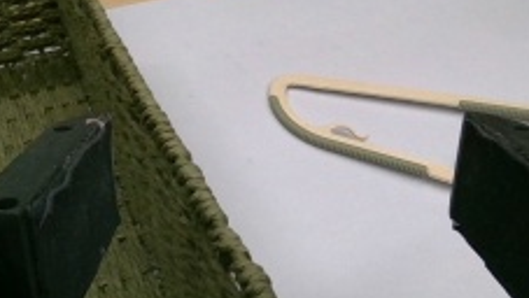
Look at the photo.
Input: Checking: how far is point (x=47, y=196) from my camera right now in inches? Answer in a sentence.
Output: The depth of point (x=47, y=196) is 2.9 inches.
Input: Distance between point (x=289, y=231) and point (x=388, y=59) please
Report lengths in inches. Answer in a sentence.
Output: The direct distance between point (x=289, y=231) and point (x=388, y=59) works out to 7.8 inches.
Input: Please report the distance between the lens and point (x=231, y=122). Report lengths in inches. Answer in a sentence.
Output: In this image, the depth of point (x=231, y=122) is roughly 13.5 inches.
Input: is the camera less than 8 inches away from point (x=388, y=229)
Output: no
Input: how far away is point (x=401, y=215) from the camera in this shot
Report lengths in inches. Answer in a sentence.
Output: Seen from the camera, point (x=401, y=215) lies at a depth of 11.5 inches.
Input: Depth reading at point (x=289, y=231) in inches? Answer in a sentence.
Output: The camera sees point (x=289, y=231) at a depth of 10.9 inches.
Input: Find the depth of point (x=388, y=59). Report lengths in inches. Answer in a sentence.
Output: The distance between the lens and point (x=388, y=59) is 16.2 inches.
